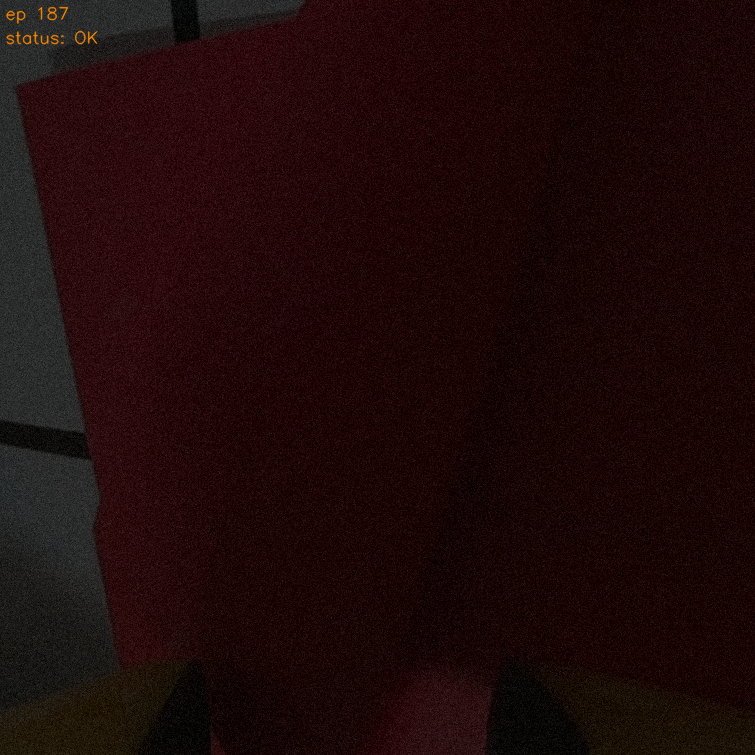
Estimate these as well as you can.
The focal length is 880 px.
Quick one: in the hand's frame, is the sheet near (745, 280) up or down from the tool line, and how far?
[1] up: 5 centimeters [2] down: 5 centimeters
[1]
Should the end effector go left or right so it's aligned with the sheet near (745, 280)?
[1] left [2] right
[2]
